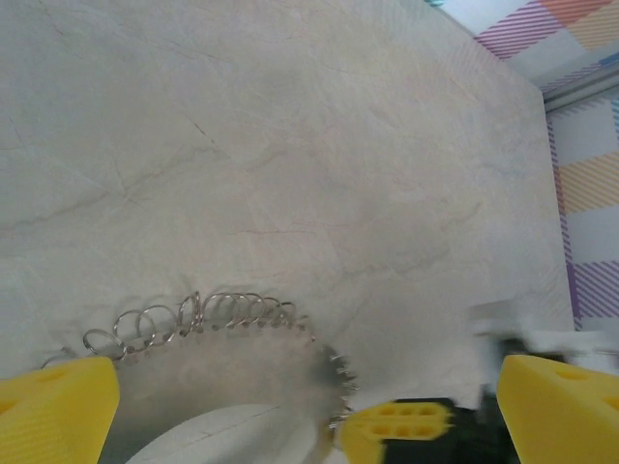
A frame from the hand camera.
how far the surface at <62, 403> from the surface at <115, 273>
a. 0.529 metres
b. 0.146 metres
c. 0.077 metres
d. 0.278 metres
b
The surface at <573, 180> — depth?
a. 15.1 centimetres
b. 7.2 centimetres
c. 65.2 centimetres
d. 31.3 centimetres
c
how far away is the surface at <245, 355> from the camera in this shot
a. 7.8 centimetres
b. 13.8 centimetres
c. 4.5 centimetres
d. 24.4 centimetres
d
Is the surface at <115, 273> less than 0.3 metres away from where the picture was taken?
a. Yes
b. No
a
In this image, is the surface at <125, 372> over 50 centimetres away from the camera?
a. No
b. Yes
a
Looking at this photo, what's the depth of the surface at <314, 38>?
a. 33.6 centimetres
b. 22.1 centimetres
a
